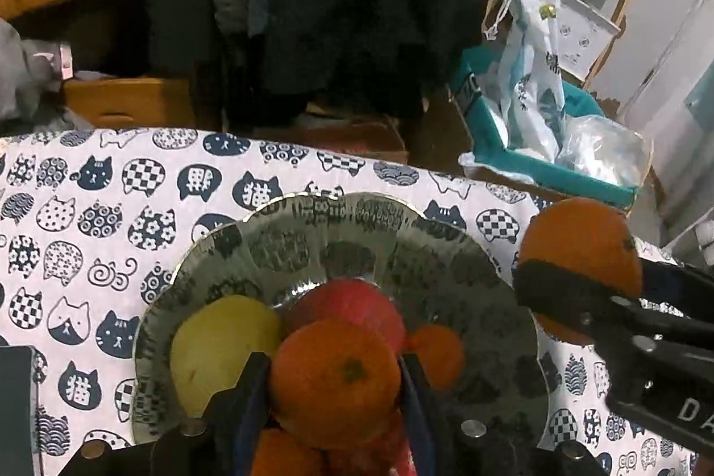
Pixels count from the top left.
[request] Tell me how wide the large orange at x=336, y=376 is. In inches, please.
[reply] 1.5 inches
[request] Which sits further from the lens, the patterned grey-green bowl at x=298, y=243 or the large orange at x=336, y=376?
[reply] the patterned grey-green bowl
